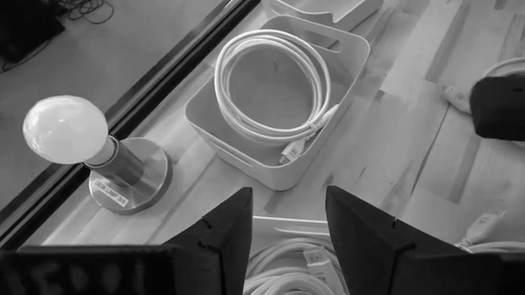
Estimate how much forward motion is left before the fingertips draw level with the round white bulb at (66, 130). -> 0.107 meters.
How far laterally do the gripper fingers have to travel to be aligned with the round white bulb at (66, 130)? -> 0.170 meters left.
